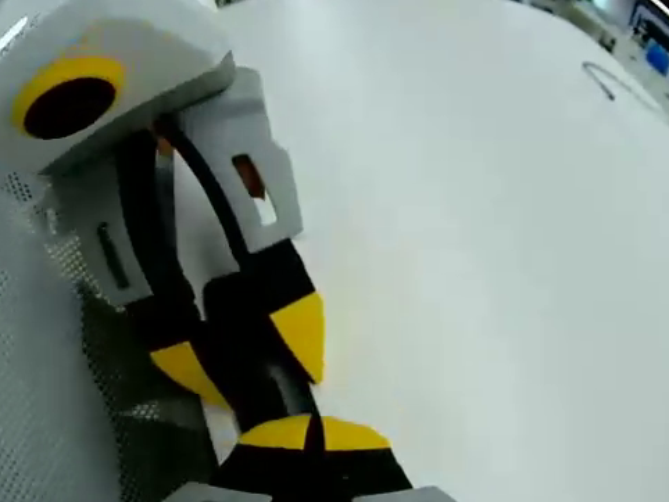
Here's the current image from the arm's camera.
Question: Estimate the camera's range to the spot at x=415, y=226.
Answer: About 16.8 cm from the camera.

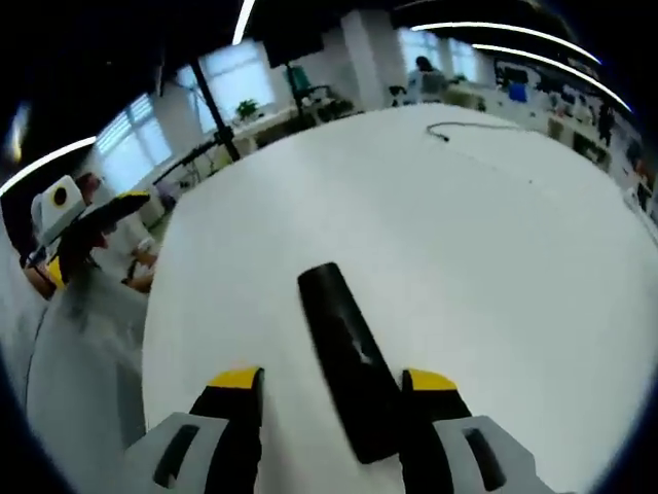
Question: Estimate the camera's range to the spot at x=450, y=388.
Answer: About 7.2 cm from the camera.

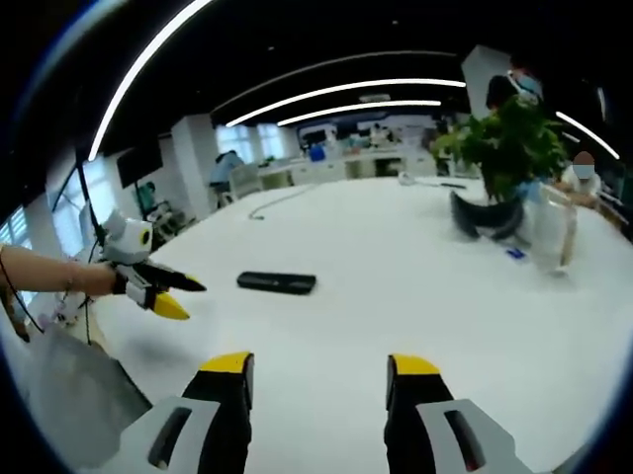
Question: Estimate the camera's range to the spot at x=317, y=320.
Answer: About 26.2 cm from the camera.

